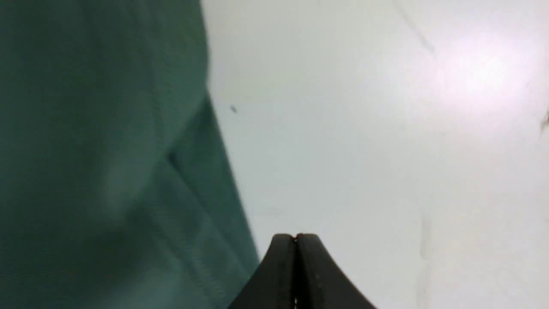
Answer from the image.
Compute the depth of point (477, 149) in camera coordinates. In inches, please. Round it.
7 inches
In this picture, how far from the camera is point (503, 152) in inches? Round it.
8 inches
What is the Euclidean distance between point (477, 149) and point (443, 124) in inches? Round it.
1 inch
